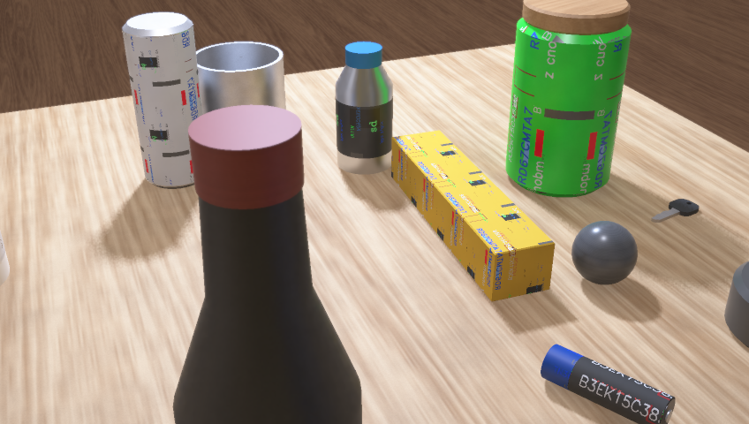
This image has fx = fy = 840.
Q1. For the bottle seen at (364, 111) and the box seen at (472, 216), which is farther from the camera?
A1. the bottle

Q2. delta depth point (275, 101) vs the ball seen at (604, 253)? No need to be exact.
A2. 168 millimeters

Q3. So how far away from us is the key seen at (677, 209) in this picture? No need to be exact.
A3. 648 millimeters

